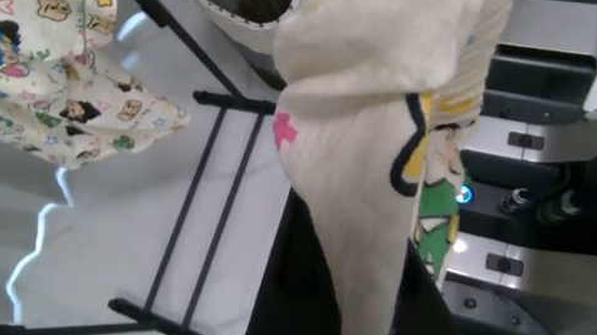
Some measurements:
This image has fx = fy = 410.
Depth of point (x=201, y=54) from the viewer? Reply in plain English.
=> The camera is separated from point (x=201, y=54) by 40.6 in.
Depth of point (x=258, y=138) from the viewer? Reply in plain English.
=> The camera is separated from point (x=258, y=138) by 49.6 in.
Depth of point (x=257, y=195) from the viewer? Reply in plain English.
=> The camera is separated from point (x=257, y=195) by 47.2 in.
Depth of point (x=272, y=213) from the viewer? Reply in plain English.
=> The camera is separated from point (x=272, y=213) by 45.9 in.
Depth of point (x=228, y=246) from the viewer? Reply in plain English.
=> The camera is separated from point (x=228, y=246) by 46.0 in.
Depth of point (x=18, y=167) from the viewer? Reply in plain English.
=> The camera is separated from point (x=18, y=167) by 49.5 in.
